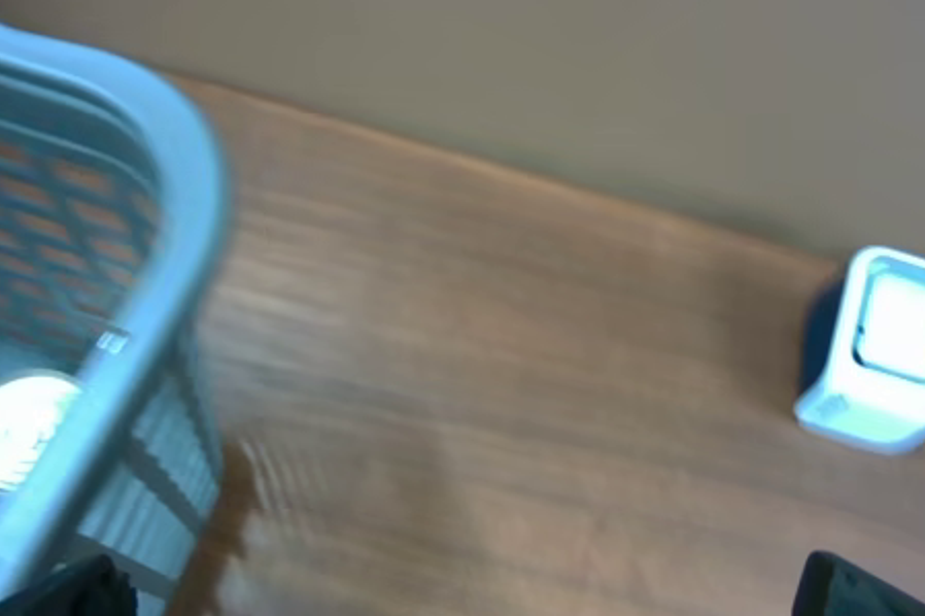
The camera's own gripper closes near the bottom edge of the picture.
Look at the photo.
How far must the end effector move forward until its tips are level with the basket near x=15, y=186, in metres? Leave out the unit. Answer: 0.208
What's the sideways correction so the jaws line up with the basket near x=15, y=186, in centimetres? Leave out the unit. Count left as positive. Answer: 18.7
